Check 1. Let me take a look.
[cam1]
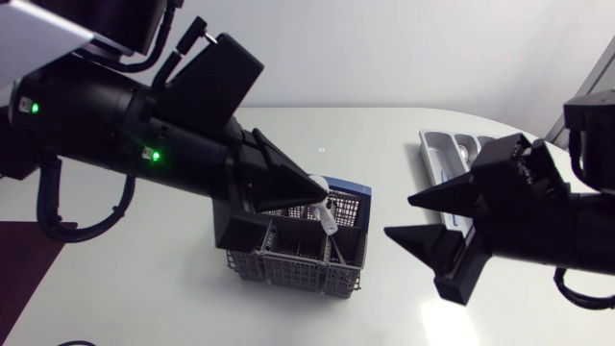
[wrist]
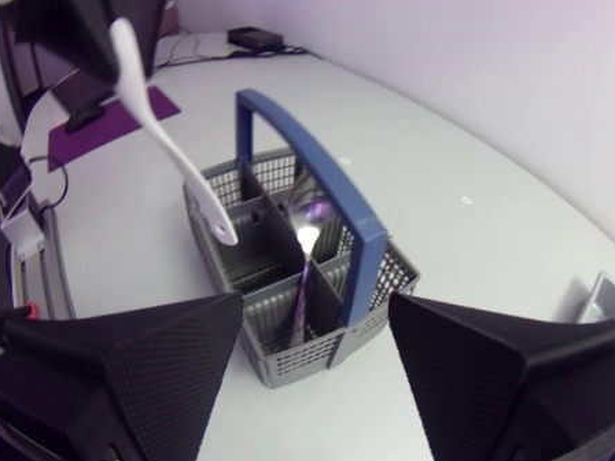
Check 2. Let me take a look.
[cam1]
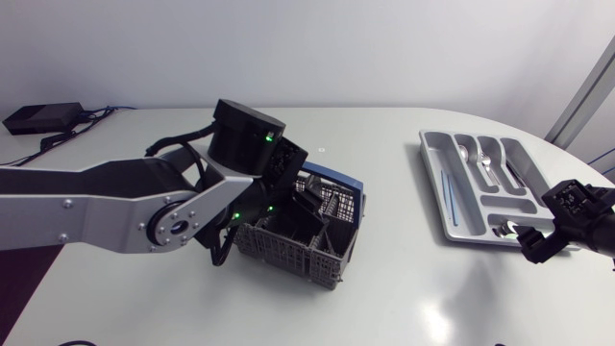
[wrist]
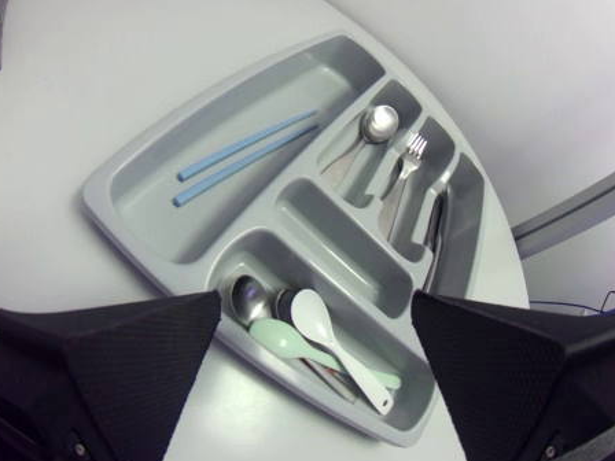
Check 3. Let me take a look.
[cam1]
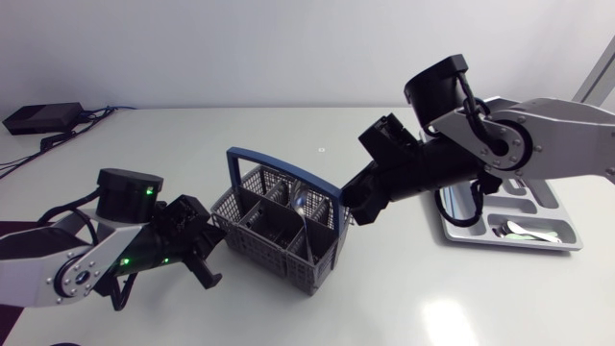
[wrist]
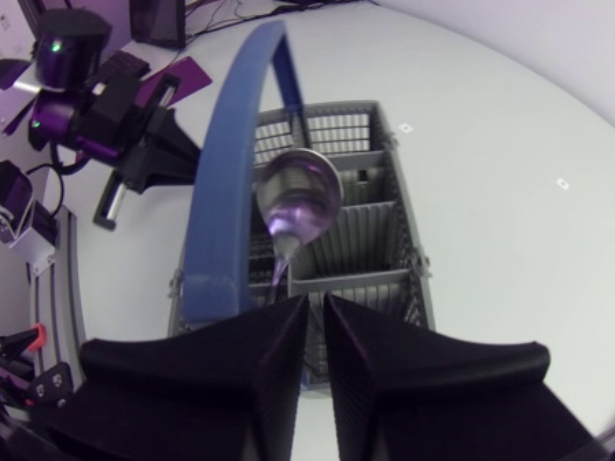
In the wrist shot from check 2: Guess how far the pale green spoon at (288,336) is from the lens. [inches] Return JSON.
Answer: {"estimate_in": 7.7}
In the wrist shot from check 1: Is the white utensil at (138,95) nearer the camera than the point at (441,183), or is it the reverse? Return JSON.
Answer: {"estimate": "white utensil at (138,95)"}
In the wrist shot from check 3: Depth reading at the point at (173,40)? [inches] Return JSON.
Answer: {"estimate_in": 29.0}
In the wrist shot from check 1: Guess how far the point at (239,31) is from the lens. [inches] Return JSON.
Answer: {"estimate_in": 41.1}
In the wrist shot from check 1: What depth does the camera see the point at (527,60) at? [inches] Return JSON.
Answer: {"estimate_in": 19.1}
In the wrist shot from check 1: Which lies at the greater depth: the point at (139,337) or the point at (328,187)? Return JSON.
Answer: {"estimate": "point at (328,187)"}
